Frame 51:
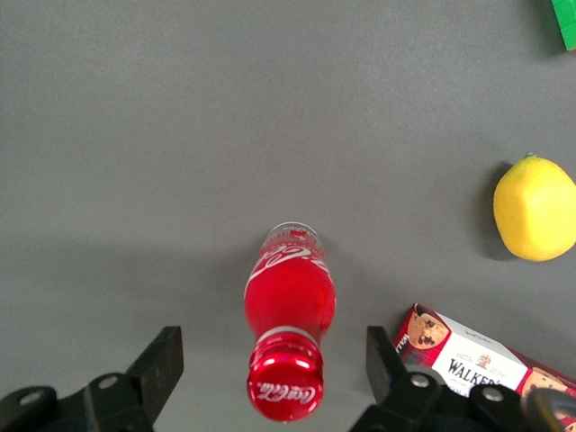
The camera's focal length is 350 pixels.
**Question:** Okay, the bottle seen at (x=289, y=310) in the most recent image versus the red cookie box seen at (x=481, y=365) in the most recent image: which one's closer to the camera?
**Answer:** Of the bottle seen at (x=289, y=310) in the most recent image and the red cookie box seen at (x=481, y=365) in the most recent image, the camera is closer to the bottle.

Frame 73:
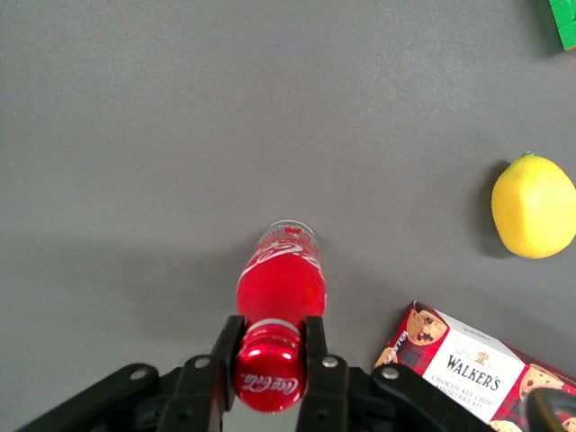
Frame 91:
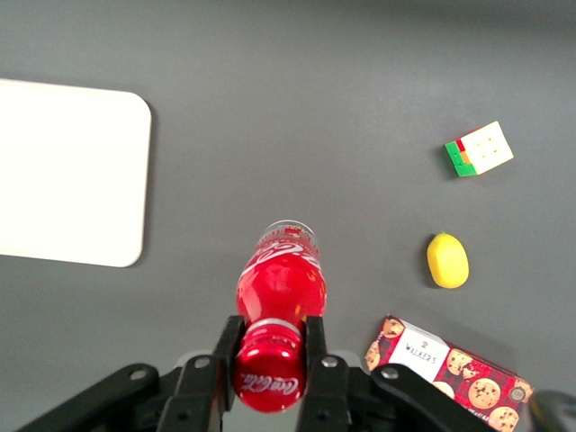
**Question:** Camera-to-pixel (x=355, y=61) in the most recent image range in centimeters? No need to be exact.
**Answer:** As far as I can tell, pixel (x=355, y=61) in the most recent image is 52 cm from the camera.

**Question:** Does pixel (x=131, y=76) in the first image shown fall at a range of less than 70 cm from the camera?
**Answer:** Yes

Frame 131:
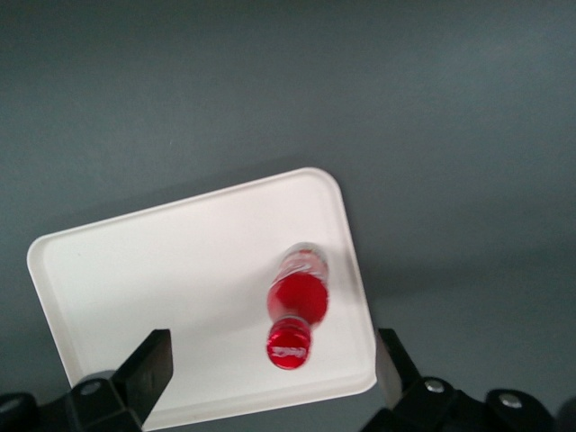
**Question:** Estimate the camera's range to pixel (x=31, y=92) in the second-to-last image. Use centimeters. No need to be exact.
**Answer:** The estimated depth of pixel (x=31, y=92) in the second-to-last image from the camera is 52 cm.

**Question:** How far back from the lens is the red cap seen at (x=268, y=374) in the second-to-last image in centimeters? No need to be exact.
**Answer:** The distance from the camera to the red cap seen at (x=268, y=374) in the second-to-last image is 13 cm.

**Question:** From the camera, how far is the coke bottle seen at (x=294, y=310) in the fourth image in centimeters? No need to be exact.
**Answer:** The range from the camera to the coke bottle seen at (x=294, y=310) in the fourth image is 25 cm.

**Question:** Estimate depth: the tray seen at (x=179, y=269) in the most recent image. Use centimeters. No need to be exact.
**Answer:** The distance between the lens and the tray seen at (x=179, y=269) in the most recent image is 40 cm.

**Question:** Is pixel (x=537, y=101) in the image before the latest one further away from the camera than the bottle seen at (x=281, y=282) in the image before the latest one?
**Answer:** Yes

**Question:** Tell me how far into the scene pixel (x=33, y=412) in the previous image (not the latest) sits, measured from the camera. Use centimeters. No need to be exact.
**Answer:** The distance from the camera to pixel (x=33, y=412) in the previous image (not the latest) is 56 cm.

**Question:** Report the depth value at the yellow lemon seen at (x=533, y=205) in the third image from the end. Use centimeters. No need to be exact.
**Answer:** The camera sees the yellow lemon seen at (x=533, y=205) in the third image from the end at a depth of 26 cm.

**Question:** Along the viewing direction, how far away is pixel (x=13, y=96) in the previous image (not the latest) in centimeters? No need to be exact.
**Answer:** The range from the camera to pixel (x=13, y=96) in the previous image (not the latest) is 52 cm.

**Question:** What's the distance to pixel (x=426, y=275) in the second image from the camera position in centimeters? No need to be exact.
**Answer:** From the lens, pixel (x=426, y=275) in the second image is about 31 cm away.

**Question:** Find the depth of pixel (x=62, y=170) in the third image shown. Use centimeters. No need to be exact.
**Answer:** The camera is separated from pixel (x=62, y=170) in the third image shown by 53 cm.

